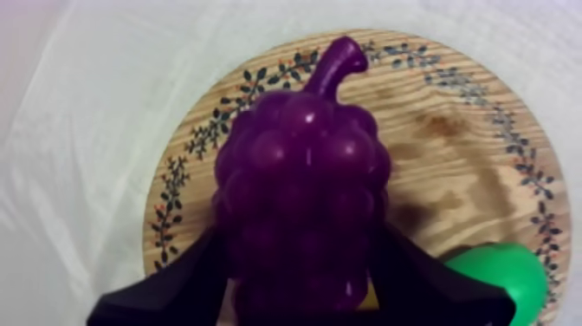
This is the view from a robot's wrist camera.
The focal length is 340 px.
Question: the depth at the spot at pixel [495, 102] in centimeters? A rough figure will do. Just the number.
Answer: 20

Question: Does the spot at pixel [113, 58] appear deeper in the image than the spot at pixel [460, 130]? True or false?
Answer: True

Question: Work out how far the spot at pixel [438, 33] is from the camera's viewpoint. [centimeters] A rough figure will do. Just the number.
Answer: 22

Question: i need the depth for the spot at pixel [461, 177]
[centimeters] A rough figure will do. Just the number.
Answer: 21

